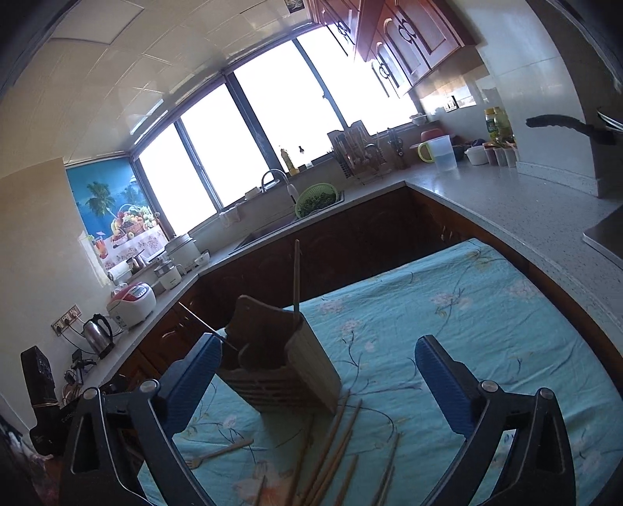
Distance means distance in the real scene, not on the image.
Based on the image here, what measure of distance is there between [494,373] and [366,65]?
6.873 ft

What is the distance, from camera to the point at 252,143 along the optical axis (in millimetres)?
1693

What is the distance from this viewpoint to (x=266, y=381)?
0.913ft

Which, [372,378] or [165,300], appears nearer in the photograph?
[372,378]

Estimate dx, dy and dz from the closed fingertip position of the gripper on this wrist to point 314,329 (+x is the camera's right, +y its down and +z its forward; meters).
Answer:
(-0.004, 0.094, 0.361)

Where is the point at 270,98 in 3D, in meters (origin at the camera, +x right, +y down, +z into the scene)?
(-0.364, -1.328, 1.532)

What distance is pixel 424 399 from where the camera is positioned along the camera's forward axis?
247 millimetres

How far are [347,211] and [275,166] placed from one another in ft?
2.810

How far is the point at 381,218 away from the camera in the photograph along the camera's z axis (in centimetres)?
126.1

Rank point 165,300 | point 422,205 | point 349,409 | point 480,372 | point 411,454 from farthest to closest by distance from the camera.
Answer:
point 165,300
point 422,205
point 349,409
point 480,372
point 411,454

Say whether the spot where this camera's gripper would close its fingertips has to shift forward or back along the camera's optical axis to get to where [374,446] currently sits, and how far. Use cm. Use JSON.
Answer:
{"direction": "forward", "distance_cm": 9.3}

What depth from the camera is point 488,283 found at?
13.80 inches

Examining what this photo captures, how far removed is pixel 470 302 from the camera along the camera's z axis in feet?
1.124

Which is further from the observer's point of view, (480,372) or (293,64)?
(293,64)

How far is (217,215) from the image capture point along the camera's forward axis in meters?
1.911

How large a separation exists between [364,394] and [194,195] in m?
2.133

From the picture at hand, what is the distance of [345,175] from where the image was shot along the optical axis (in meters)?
1.650

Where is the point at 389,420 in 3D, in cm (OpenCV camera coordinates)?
(9.1, 19.4, 24.6)

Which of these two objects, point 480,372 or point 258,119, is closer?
point 480,372

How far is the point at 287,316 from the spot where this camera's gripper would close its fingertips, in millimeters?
176

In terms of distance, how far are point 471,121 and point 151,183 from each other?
2650mm

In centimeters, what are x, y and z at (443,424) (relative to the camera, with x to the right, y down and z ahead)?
(14.7, 18.2, 20.4)

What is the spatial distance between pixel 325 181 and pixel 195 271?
1160 mm

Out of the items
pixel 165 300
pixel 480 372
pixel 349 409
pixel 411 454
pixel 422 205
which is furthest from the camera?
pixel 165 300

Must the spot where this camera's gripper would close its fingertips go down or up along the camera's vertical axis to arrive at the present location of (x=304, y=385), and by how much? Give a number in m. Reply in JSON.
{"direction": "down", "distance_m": 0.107}

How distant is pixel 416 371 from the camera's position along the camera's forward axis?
0.292m

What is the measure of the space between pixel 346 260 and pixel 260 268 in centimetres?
52.7
